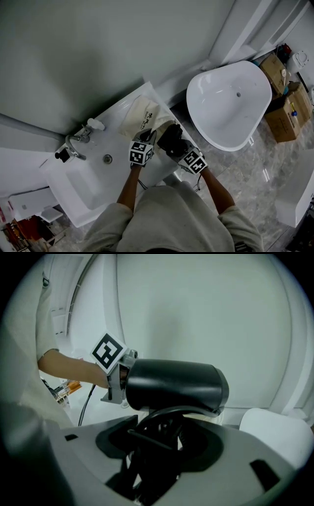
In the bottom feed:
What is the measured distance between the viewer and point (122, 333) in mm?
685

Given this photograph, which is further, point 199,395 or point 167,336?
point 167,336

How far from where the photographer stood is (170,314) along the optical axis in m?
0.423

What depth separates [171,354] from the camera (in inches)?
22.13

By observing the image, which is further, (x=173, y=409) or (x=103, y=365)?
(x=103, y=365)

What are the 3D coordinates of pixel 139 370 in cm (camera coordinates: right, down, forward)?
(-2.3, -1.2, 9.4)

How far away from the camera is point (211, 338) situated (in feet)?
1.261

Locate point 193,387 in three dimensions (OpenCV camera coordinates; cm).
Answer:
(4.4, 0.9, 8.3)

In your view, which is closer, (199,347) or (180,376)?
(180,376)

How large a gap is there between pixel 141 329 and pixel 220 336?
0.616 metres

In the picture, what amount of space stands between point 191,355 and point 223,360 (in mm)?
236

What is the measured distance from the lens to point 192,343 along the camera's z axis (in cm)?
45.9

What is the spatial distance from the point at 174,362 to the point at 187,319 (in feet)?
1.688

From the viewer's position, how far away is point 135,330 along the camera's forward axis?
0.605 m

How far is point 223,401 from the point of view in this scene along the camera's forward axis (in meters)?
0.080

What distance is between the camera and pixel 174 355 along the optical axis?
557 mm

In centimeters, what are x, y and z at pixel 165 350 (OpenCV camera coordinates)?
(7.1, -23.9, 56.9)

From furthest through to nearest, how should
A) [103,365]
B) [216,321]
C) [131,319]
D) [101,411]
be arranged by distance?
[131,319], [101,411], [216,321], [103,365]

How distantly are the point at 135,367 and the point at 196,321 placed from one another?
21.34 inches

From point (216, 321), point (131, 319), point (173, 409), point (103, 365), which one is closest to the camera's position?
point (173, 409)

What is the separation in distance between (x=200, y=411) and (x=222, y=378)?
0.056 meters

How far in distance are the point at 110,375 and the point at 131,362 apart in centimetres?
5.2

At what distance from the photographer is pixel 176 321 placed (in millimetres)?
434
